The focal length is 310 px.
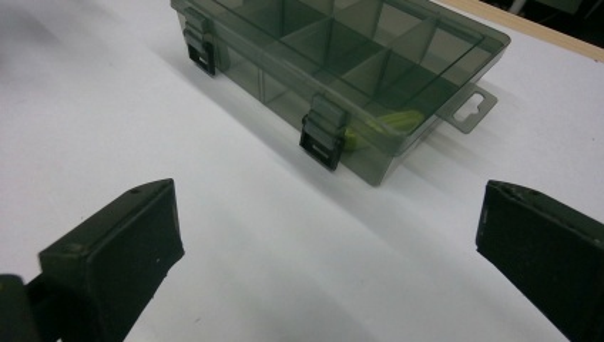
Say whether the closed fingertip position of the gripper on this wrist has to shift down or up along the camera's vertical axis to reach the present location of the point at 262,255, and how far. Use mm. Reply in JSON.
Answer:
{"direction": "down", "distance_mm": 36}

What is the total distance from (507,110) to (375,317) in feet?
0.616

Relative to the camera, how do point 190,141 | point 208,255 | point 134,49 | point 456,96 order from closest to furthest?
point 208,255, point 456,96, point 190,141, point 134,49

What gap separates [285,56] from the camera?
174 mm

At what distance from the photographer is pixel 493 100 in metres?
0.182

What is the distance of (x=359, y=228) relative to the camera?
165 mm

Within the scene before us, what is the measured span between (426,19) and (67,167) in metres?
0.244

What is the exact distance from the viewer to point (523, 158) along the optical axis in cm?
20.3

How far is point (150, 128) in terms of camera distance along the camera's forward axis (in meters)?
0.196

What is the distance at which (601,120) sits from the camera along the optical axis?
23.0 centimetres

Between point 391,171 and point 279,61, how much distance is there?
8.8 cm

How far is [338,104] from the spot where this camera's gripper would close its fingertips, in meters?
0.060

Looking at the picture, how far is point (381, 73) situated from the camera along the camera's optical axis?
202 millimetres

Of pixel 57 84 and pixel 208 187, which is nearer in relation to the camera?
pixel 208 187

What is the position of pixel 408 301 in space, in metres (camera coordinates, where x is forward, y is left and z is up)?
(0.144, -0.050, -0.061)

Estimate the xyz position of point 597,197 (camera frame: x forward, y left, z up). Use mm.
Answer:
(188, -181, -16)

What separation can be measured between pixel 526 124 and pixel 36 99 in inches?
13.39

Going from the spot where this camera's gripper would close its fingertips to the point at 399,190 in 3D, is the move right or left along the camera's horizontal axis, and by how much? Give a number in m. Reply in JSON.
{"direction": "right", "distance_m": 0.049}

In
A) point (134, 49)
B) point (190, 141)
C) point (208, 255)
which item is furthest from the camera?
point (134, 49)

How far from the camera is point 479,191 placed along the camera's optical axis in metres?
0.185

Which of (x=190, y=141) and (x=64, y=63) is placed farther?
(x=64, y=63)

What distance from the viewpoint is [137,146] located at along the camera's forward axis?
188 millimetres

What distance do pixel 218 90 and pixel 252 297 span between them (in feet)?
0.477

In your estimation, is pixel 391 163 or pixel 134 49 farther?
pixel 134 49

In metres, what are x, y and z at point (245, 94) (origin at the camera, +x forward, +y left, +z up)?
(0.221, 0.040, 0.054)

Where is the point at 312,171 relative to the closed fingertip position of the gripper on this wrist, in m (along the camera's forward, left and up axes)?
(0.073, 0.002, 0.006)

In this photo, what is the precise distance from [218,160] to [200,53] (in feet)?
0.280
